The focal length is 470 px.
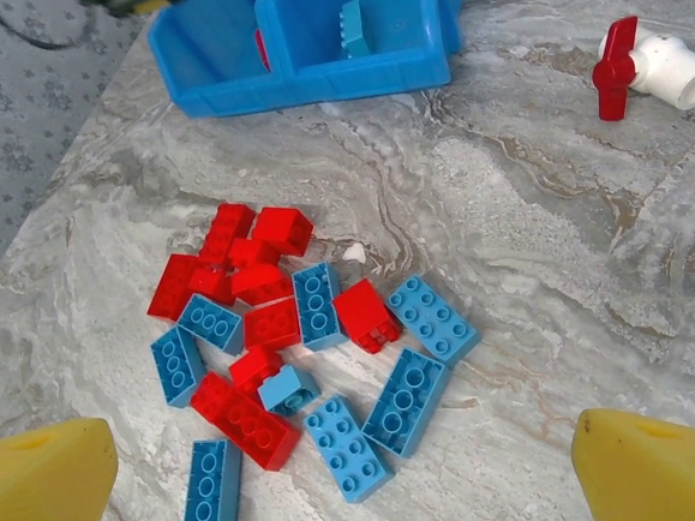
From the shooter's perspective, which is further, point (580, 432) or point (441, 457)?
point (441, 457)

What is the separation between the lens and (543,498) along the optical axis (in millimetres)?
270

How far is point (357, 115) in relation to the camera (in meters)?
0.47

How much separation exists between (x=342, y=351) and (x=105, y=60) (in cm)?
70.2

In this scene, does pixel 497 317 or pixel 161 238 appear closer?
pixel 497 317

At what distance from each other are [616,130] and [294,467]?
1.126 ft

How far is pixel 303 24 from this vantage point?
447 millimetres

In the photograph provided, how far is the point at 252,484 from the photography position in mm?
344

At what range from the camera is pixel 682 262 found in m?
0.29

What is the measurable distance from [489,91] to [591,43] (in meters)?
0.09

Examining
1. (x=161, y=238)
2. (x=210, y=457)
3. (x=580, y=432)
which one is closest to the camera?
(x=580, y=432)

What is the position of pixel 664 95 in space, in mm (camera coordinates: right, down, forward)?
(220, -115, 325)

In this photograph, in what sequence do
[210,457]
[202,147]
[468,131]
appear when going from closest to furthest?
[210,457] → [468,131] → [202,147]

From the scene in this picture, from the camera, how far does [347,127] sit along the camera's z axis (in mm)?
464

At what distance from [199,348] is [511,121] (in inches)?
13.13

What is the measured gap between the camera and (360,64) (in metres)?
0.41

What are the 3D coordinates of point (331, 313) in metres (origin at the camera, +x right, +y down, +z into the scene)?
(-0.012, 0.042, 0.367)

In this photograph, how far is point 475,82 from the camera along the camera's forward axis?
42.4 centimetres

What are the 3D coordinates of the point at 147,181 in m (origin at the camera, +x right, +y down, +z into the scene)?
(-0.244, -0.096, 0.563)

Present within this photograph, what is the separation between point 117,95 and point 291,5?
39.4cm

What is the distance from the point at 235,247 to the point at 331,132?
155mm

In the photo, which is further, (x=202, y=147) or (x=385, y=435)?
(x=202, y=147)

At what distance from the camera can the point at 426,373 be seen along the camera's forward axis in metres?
0.32
